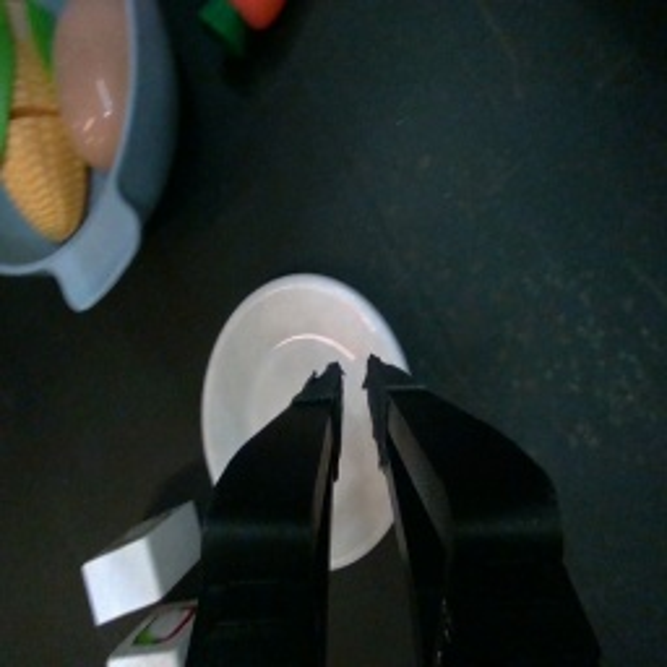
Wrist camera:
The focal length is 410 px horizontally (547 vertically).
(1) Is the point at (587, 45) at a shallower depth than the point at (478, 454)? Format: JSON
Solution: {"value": false}
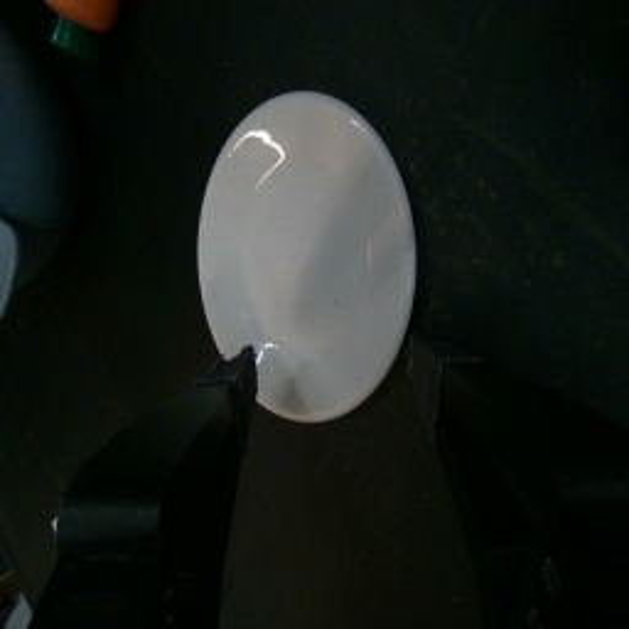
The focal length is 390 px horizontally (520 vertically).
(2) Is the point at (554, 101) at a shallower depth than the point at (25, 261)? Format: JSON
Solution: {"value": true}
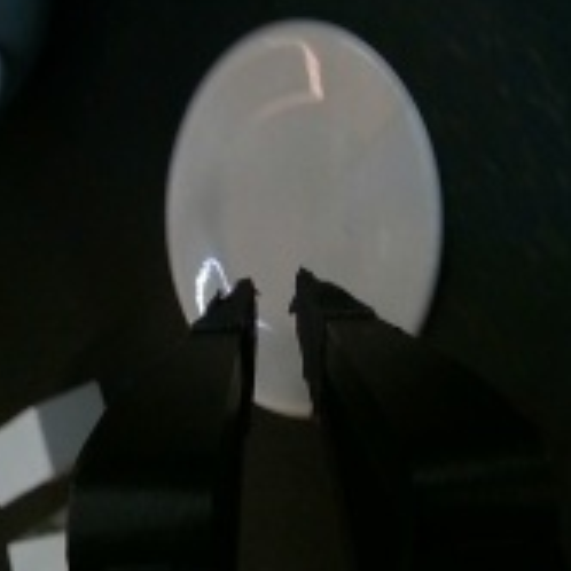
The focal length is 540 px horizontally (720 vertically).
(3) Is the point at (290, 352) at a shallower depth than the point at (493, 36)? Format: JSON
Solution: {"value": false}
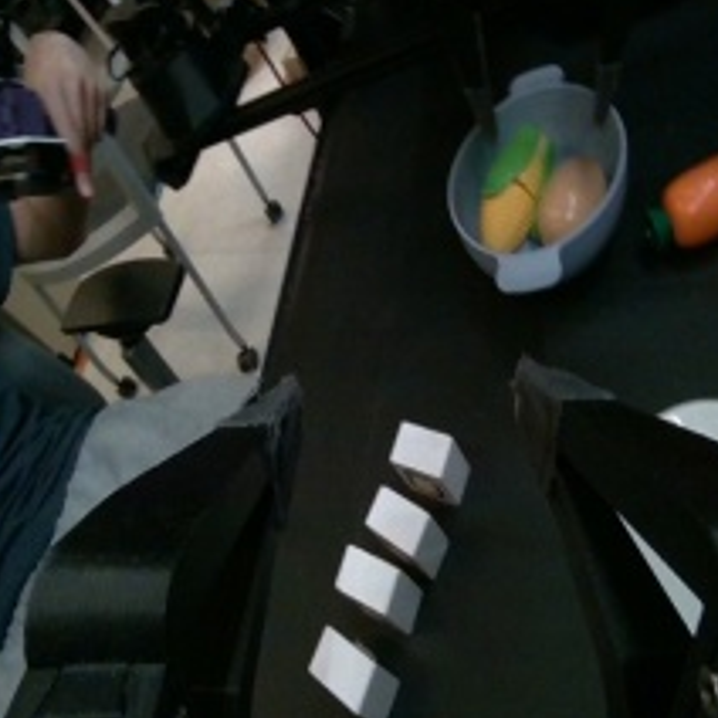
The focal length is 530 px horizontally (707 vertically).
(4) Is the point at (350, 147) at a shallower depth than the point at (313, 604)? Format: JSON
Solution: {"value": false}
